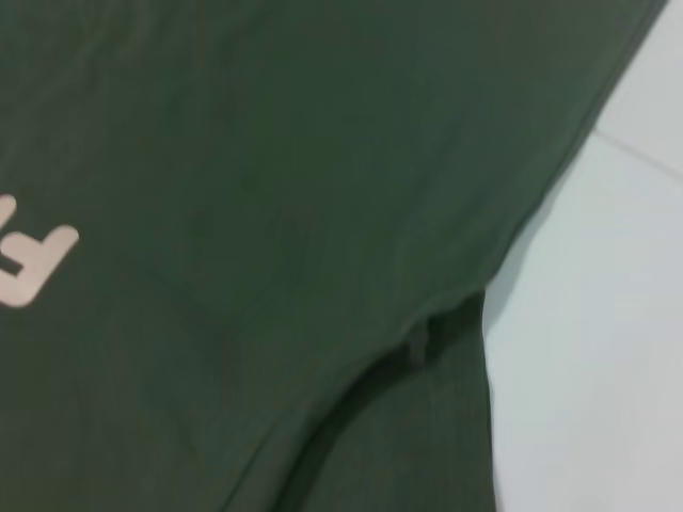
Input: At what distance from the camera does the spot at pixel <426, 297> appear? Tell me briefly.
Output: Somewhere near 30.9 cm.
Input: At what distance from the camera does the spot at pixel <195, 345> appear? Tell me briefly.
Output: Somewhere near 30.1 cm.
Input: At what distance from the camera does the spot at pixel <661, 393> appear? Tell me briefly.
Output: Somewhere near 31.3 cm.
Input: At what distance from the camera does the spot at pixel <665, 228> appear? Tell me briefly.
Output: Somewhere near 36.1 cm.
